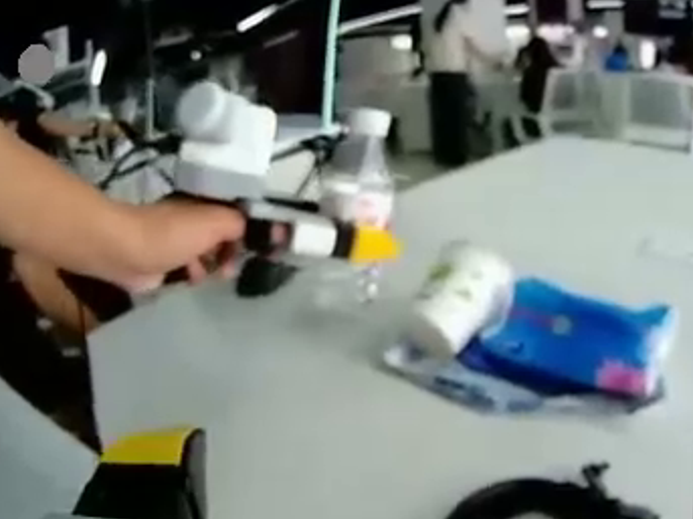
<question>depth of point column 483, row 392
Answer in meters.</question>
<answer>It's roughly 0.286 m from the lens.</answer>
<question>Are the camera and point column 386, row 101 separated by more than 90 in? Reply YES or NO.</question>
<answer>YES</answer>
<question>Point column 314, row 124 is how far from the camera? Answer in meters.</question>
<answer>The depth is 0.640 m.</answer>
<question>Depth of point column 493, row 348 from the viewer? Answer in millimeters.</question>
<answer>Roughly 304 mm from the viewpoint.</answer>
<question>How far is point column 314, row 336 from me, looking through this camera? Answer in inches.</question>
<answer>Point column 314, row 336 sits about 16.2 in away.</answer>
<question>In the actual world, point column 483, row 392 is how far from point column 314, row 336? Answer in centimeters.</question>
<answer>Looks like 18.0 cm.</answer>
